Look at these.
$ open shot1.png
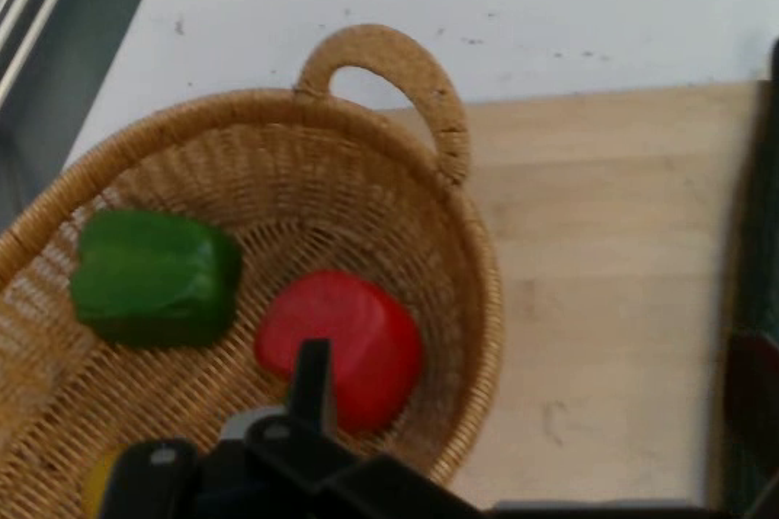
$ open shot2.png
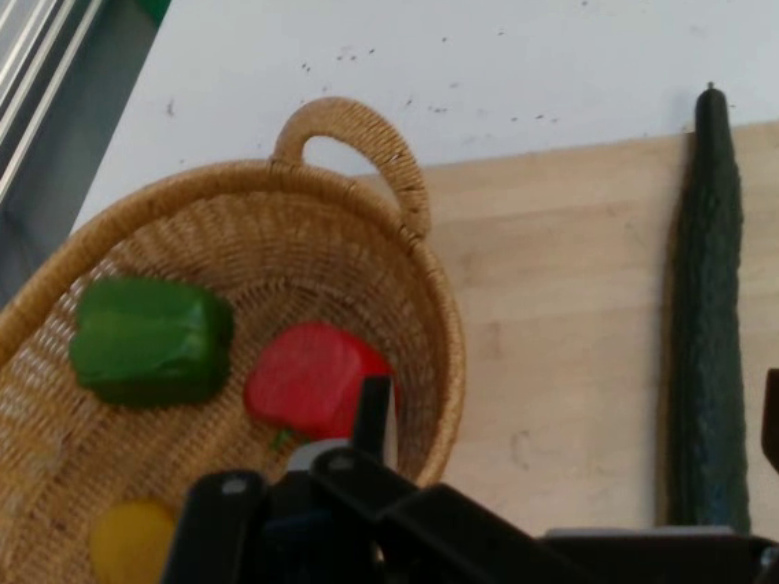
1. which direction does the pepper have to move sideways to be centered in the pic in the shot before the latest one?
Right.
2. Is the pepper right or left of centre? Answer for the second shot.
Left.
